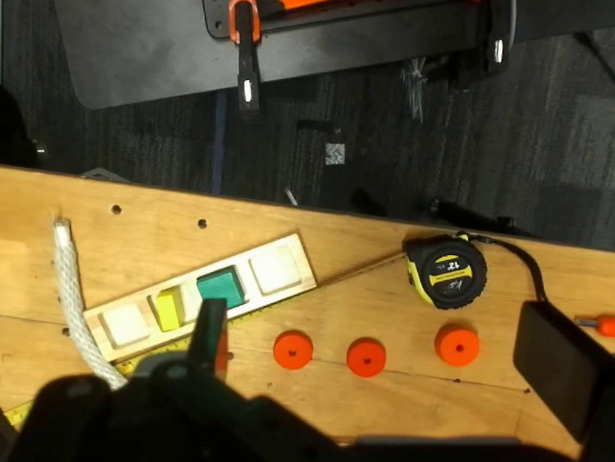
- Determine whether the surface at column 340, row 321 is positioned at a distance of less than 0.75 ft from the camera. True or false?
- False
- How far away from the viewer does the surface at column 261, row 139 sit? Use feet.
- 4.4 ft
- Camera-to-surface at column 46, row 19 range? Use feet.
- 4.2 ft
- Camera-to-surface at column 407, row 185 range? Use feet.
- 4.5 ft
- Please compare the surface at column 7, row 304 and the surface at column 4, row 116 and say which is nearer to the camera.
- The surface at column 7, row 304
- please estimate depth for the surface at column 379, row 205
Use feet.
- 4.6 ft
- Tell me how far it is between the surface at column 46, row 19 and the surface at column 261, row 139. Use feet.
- 1.9 ft
